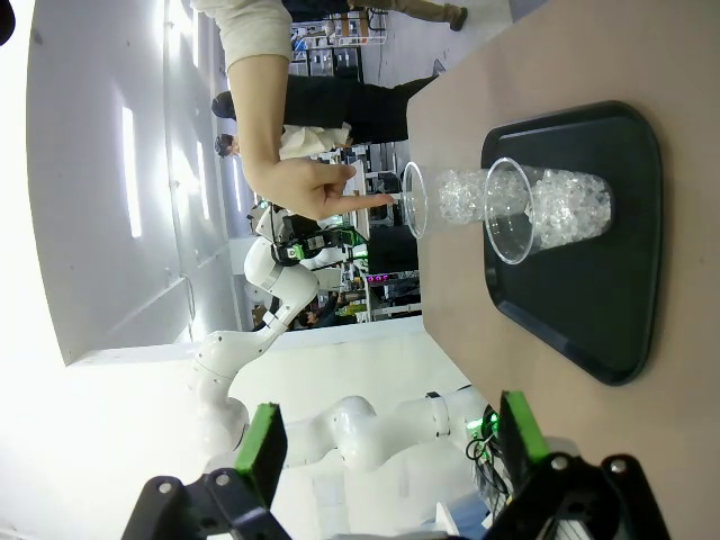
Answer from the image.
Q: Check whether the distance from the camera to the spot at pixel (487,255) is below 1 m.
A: Yes.
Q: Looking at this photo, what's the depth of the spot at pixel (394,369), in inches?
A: 76.6 in.
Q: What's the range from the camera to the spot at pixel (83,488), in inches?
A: 69.6 in.
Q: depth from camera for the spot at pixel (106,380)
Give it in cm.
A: 175.3 cm.
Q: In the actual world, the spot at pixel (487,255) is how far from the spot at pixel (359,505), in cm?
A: 195.8 cm.
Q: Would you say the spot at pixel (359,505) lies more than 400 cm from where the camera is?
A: No.
